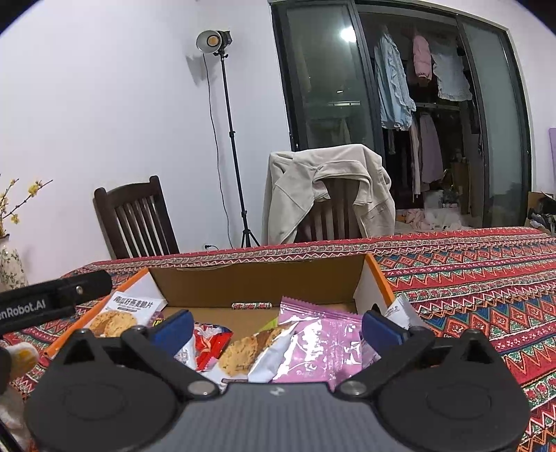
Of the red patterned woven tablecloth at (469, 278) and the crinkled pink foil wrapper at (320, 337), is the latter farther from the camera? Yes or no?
no
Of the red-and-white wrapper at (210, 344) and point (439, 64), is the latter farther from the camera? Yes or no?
yes
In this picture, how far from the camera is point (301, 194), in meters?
1.056 m
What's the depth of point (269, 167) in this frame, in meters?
1.075 m
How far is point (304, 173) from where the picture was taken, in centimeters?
104.4 cm
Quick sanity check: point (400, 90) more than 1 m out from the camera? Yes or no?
yes
